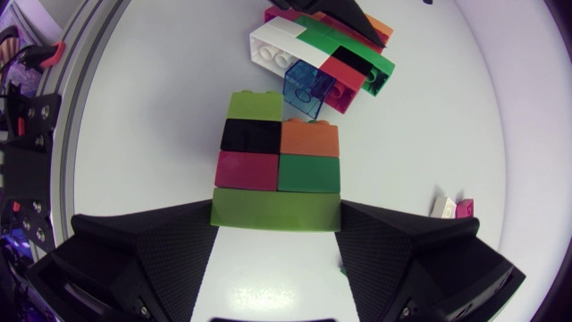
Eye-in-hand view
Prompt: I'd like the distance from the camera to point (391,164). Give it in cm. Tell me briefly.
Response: 19.4 cm from the camera.

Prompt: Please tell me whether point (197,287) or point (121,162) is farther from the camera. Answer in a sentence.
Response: Point (121,162) is farther.

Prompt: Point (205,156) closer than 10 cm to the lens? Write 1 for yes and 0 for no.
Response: 0

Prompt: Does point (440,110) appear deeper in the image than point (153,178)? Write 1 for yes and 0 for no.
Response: 1

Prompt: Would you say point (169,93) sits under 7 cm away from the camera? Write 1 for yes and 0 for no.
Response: 0

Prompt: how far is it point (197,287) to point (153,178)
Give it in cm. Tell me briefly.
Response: Close to 10.9 cm.

